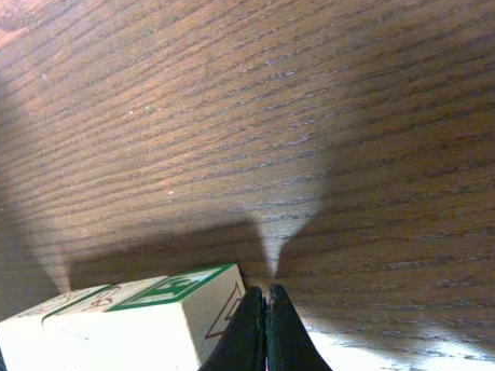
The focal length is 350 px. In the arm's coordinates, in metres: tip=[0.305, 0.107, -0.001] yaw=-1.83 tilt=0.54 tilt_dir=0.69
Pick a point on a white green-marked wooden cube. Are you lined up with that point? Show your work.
White green-marked wooden cube: pixel (146, 341)
Spot straight below the gripper: (274, 300)
Error right in the picture ≈ -0.023 m
Error up in the picture ≈ -0.004 m
Picture right, in the arm's axes = (cos(yaw), sin(yaw)) = (cos(-1.83), sin(-1.83)) = (-0.256, -0.967)
Picture up, in the arm's axes = (-sin(yaw), cos(yaw)) = (0.967, -0.256)
Move = error right × picture right + error up × picture up = -0.023 × (-0.256, -0.967) + (-0.004) × (0.967, -0.256) = (0.002, 0.023) m
Target = tip + move = (0.305, 0.107) + (0.002, 0.023) = (0.307, 0.130) m
Length of the move = √(0.002² + 0.023²) = 0.023 m
Lined up (within 0.02 m)? 0.023 ≥ 0.02, so no
